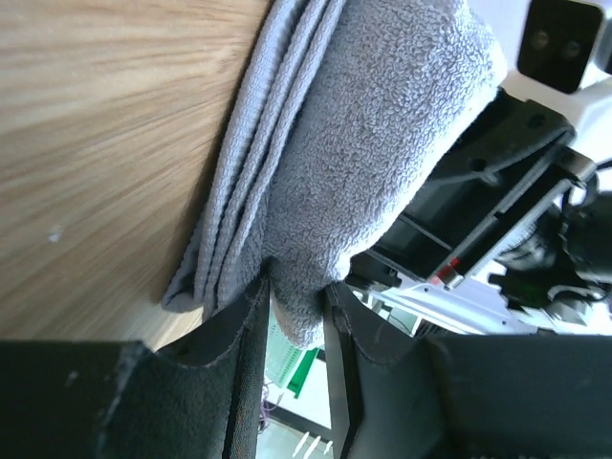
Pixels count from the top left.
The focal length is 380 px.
I'd like to know the distance between the surface at (584, 273) and the surface at (589, 246). Use meters. Digits only.
0.026
I'd like to know the distance between the surface at (210, 129) and the surface at (335, 232). Use meters. Digits only.
0.052
I'd like to know the distance between the surface at (186, 111) and the surface at (182, 118). Use meters. Digits only.
0.002
Find the depth of the surface at (182, 118). Use meters. Digits only.
0.078
quick q: the surface at (335, 232) under 0.085 m from the cam? Write 1 for yes and 0 for no.
0
